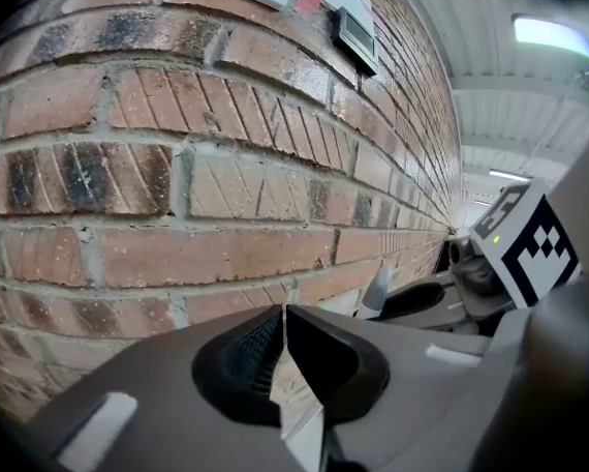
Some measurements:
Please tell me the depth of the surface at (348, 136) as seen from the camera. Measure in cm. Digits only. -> 16.7
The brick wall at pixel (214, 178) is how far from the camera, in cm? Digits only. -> 10.5
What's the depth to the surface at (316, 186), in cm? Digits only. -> 16.1
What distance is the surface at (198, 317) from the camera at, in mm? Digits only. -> 127
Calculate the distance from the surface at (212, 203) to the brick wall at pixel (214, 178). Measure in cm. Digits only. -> 1.9
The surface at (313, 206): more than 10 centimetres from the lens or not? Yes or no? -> yes
